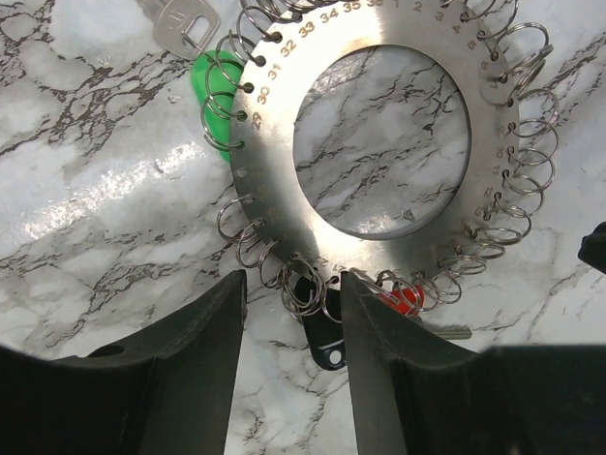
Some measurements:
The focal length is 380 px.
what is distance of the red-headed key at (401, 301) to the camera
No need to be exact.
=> 188 millimeters.
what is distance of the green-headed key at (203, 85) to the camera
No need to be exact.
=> 158 millimeters.
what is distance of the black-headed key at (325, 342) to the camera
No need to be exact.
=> 178 millimeters.
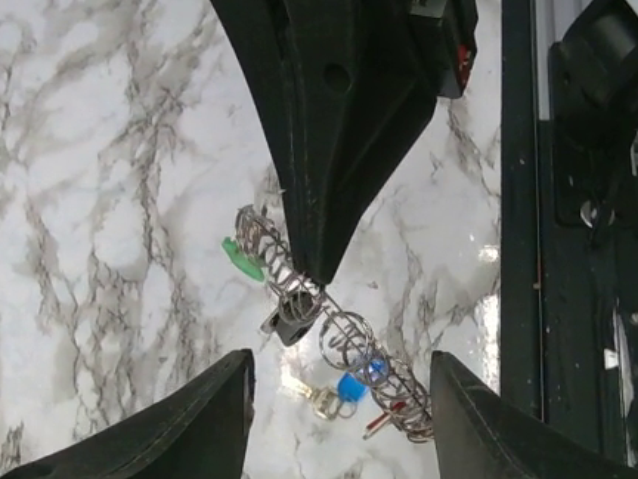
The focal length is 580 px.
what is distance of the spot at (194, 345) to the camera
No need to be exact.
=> 478 millimeters.
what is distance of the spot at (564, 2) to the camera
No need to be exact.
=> 605 millimeters.
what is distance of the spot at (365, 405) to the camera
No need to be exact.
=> 449 millimeters.
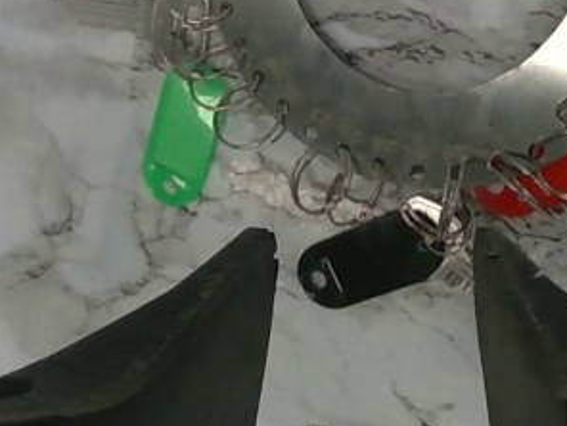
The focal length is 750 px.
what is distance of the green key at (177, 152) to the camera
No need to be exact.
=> 248 millimeters.
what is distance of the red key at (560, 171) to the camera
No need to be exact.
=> 193 millimeters.
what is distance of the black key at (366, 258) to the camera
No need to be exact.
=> 224 millimeters.
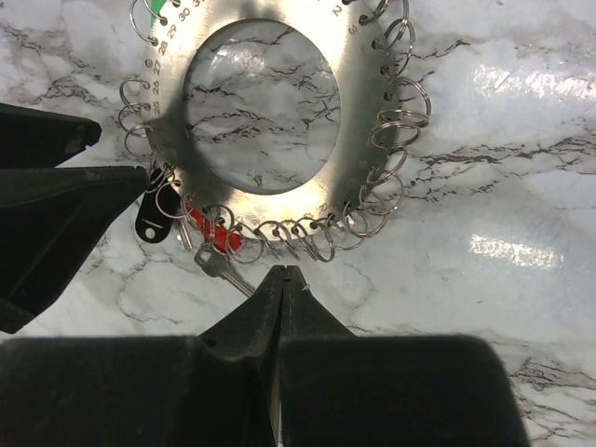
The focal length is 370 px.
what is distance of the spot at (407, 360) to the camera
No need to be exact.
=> 33 millimeters.
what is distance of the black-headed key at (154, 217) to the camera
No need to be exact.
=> 221 millimeters.
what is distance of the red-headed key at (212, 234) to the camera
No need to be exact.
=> 221 millimeters.
